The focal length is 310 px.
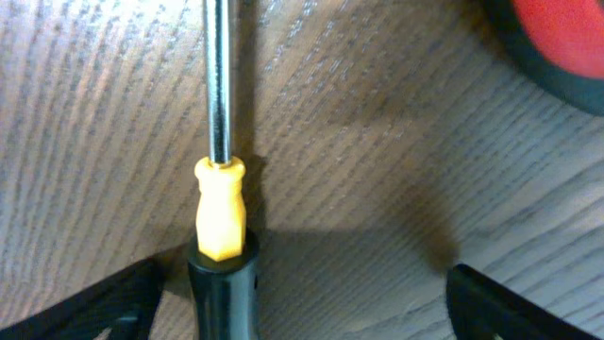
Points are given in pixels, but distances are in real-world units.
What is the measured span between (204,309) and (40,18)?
7.6 centimetres

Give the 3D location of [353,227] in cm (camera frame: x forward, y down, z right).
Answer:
(9.0, 1.7, 1.4)

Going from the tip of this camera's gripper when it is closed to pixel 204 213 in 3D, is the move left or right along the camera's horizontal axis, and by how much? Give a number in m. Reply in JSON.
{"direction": "left", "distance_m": 0.023}

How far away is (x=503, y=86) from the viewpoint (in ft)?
0.226

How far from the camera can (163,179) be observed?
8.1 centimetres

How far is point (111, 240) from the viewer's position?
9.3cm

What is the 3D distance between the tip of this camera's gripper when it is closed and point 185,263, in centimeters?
3.7

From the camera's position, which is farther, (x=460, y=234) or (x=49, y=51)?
(x=460, y=234)

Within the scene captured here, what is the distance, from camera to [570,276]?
0.103 m

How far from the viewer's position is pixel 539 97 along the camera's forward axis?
70 mm

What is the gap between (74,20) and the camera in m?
0.061

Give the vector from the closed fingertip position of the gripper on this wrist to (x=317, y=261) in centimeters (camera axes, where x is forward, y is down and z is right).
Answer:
(0.3, -0.5, 0.5)

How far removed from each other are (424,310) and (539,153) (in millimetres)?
67

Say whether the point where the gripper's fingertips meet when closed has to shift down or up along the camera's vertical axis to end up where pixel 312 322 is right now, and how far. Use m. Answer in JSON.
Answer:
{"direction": "down", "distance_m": 0.024}

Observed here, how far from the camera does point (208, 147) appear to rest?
0.251ft

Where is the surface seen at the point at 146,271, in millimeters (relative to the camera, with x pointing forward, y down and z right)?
(87, 29, -45)

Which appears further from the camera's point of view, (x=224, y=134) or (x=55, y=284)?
(x=55, y=284)

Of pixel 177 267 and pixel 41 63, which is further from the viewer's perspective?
pixel 177 267

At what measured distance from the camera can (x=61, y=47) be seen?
0.064 meters

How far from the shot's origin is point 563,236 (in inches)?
3.67

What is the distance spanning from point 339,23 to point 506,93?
0.042m

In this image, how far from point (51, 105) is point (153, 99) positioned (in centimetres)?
2.4

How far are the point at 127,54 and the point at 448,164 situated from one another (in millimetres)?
80

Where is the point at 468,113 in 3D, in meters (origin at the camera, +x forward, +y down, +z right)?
(0.072, -0.013, 0.039)
